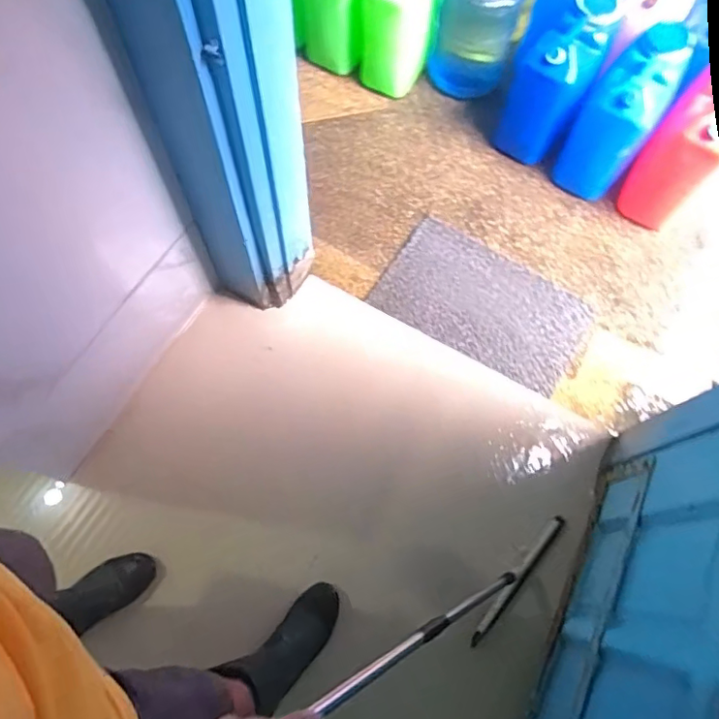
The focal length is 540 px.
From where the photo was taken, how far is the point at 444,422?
4.426ft

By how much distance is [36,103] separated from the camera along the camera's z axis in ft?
2.37

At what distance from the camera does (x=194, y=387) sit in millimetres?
1431

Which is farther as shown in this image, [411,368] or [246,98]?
[411,368]

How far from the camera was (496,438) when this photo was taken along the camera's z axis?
1.29 meters

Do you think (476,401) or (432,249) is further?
(432,249)

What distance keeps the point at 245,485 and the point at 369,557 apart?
1.209 feet

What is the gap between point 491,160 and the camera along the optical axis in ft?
5.91

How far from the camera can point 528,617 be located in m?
1.09

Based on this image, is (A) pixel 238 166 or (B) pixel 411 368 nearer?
(A) pixel 238 166

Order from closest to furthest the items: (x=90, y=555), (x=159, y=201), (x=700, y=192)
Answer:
(x=159, y=201)
(x=90, y=555)
(x=700, y=192)

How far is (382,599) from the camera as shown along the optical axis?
1.17 meters

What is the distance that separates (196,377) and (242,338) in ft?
0.53

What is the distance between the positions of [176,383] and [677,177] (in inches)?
59.77

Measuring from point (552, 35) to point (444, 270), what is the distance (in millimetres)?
682

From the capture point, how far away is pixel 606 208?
5.610 feet

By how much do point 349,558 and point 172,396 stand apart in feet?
2.04

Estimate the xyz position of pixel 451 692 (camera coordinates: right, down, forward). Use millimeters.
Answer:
(181, 657, 1065)

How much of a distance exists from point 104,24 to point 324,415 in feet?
3.06

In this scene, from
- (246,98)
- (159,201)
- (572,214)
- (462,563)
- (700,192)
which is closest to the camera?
(246,98)

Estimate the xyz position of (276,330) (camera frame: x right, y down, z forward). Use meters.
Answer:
(-0.217, -0.075, 1.415)

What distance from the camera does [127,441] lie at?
1.42 m

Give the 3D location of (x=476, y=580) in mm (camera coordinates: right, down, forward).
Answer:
(251, 476, 1160)
